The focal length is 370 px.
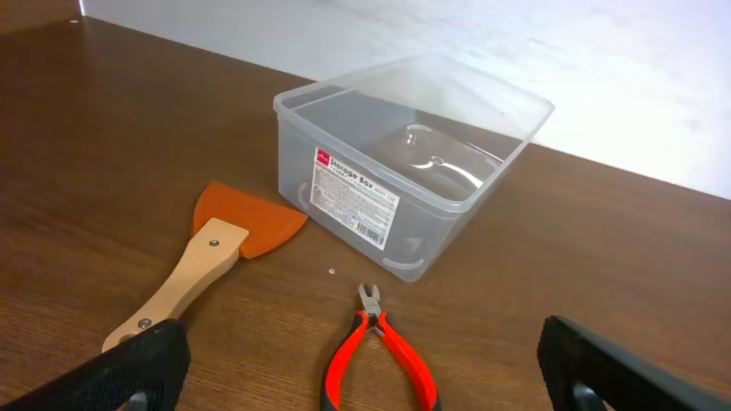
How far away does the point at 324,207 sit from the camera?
0.327m

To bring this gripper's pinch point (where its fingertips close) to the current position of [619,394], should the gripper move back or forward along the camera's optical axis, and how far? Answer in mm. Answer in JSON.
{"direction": "back", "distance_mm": 28}

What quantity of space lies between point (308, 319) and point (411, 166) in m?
0.259

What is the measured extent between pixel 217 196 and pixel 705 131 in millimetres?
697

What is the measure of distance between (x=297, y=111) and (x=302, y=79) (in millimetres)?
308

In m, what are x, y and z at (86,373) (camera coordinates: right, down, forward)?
(-0.050, 0.030, 0.065)

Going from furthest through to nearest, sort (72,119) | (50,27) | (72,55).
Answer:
(50,27) → (72,55) → (72,119)

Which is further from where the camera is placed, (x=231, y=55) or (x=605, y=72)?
(x=231, y=55)

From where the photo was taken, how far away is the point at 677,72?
518mm

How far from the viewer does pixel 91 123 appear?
1.289 feet

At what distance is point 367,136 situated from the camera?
48.3 cm

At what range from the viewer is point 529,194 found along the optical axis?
0.480m

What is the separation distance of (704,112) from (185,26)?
80.6cm

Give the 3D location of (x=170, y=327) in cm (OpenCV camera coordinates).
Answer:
(-4.7, 2.9, 8.8)

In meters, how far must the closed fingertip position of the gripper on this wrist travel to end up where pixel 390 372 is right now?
0.179

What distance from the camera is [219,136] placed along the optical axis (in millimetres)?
428

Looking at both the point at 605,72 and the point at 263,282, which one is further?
the point at 605,72

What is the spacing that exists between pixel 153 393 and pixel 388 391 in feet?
0.629

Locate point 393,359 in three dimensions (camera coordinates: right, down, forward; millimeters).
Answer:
(19, 108, 263)

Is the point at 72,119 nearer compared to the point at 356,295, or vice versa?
the point at 356,295

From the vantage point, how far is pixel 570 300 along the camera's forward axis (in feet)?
1.143

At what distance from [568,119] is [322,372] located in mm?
546

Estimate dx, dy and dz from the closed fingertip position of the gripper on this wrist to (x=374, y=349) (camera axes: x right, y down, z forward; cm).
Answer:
(0.6, 6.9, 17.0)

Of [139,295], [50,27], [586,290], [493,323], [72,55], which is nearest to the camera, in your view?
[139,295]

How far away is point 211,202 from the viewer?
324mm

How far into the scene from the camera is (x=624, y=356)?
0.070 metres

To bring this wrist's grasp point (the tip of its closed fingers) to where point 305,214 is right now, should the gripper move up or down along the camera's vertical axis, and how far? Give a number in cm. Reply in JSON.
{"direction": "up", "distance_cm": 2.6}
